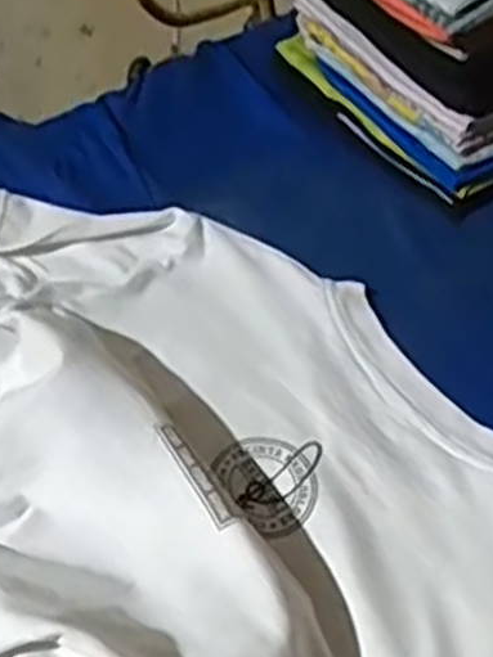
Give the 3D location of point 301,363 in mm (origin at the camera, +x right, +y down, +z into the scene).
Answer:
(38, 25, 633)

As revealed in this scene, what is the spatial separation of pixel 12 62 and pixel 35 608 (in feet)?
3.766

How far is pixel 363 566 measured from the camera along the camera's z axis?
53.3cm

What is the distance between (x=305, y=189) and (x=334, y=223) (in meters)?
0.044

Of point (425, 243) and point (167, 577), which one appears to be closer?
point (167, 577)

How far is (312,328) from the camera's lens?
0.650 m

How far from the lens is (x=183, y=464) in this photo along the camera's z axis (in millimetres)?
530

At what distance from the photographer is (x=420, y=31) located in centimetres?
65.0

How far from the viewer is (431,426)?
0.589 meters

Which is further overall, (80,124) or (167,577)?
(80,124)

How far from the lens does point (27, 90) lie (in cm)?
147.7

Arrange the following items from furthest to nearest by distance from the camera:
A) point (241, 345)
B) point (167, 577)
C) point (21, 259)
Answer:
point (21, 259)
point (241, 345)
point (167, 577)

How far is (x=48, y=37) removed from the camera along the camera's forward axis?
1.434 m

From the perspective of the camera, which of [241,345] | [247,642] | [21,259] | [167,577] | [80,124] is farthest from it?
[80,124]

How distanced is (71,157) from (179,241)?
130 millimetres

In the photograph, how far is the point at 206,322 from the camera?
0.681 m

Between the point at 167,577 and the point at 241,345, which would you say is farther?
the point at 241,345

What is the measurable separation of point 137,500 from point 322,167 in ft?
1.255

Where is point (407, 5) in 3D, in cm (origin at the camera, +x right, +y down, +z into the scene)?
(10.9, -21.3, 66.4)

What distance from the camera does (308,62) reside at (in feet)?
2.785

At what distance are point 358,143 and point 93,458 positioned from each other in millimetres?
409

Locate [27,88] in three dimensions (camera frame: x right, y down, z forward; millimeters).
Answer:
(-321, -346, 1476)

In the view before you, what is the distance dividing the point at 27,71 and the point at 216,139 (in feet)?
2.374
